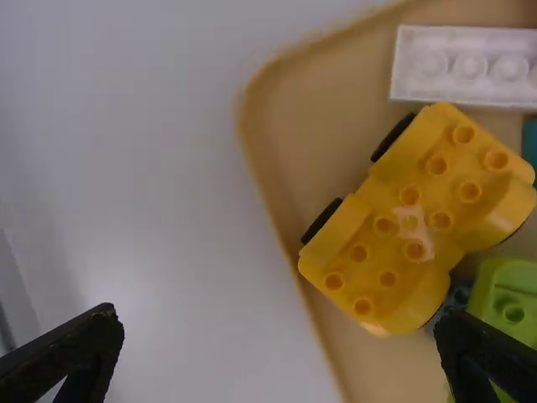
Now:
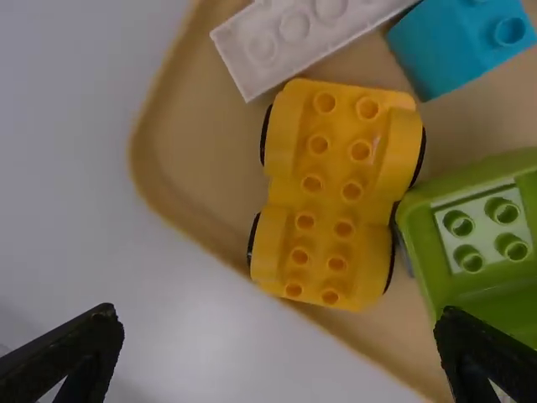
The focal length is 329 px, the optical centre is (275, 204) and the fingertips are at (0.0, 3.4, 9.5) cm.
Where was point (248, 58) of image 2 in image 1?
[415, 65]
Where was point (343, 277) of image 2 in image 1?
[387, 295]
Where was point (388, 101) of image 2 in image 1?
[514, 164]
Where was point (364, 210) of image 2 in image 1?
[443, 243]
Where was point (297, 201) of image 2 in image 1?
[387, 204]
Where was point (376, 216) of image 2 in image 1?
[448, 255]
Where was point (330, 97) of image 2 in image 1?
[469, 133]
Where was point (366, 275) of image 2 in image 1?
[410, 305]
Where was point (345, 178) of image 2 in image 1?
[443, 206]
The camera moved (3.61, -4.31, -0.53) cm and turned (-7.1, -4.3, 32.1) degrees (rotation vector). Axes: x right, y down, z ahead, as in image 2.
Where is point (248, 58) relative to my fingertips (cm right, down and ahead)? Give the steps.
Match in image 1: (415, 65)
Lens distortion: small
Corrected for the turn = (415, 65) rotated by (7.1, 4.3, -32.1) degrees = (337, -56)
Parallax in y = -56 − 58 = -114 px
Pixels from centre = -56 − 204 = -260 px
Depth = (focal length × move down − pixels from centre × move ahead) / parallax = (329 × (-4.31) − (-260) × (-0.53)) / (-114) = (-1417.99 − 137.8) / (-114) = -1555.79 / (-114) = 13.6 cm
Right of the camera = (x − centre x) × depth / focal length = (248 − 275) × 13.6 / 329 = -1.1 cm
Down from the camera = (y − centre y) × depth / focal length = (58 − 204) × 13.6 / 329 = -6.0 cm
From the fingertips = (right, down, depth) − fingertips = (-1.1, -6.0, 13.6) − (0.0, 3.4, 9.5) = (-1.1, -9.4, 4.1) cm
Between the fingers? no
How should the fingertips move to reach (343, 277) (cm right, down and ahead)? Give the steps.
Match in image 1: (387, 295)
Lens distortion: small
Corrected for the turn = (387, 295) rotated by (7.1, 4.3, -32.1) degrees = (433, 176)
Parallax in y = 176 − 277 = -101 px
Pixels from centre = 176 − 204 = -28 px
Depth = (focal length × move down − pixels from centre × move ahead) / parallax = (329 × (-4.31) − (-28) × (-0.53)) / (-101) = (-1417.99 − 14.84) / (-101) = -1432.83 / (-101) = 14.2 cm
Right of the camera = (x − centre x) × depth / focal length = (343 − 275) × 14.2 / 329 = 2.9 cm
Down from the camera = (y − centre y) × depth / focal length = (277 − 204) × 14.2 / 329 = 3.2 cm
From the fingertips = (right, down, depth) − fingertips = (2.9, 3.2, 14.2) − (0.0, 3.4, 9.5) = (2.9, -0.2, 4.7) cm
Between the fingers? no
